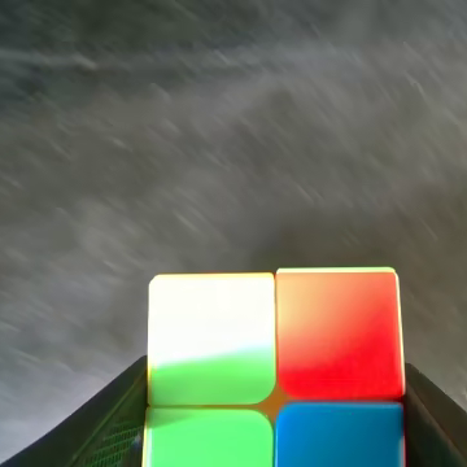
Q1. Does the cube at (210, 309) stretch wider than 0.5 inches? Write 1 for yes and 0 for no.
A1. 1

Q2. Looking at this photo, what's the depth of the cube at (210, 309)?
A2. 8 centimetres

